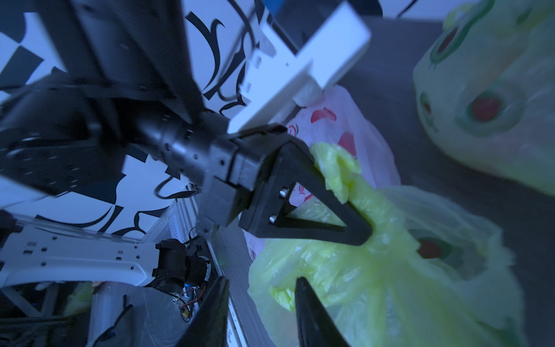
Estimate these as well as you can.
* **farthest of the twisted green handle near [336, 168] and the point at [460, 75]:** point at [460, 75]
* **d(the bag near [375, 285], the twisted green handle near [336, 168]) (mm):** 80
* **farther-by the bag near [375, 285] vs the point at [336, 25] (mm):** 40
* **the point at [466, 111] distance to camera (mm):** 188
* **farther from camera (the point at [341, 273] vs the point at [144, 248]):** point at [144, 248]
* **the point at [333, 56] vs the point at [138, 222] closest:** point at [333, 56]
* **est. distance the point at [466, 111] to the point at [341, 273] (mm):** 193
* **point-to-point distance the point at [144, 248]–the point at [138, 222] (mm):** 378
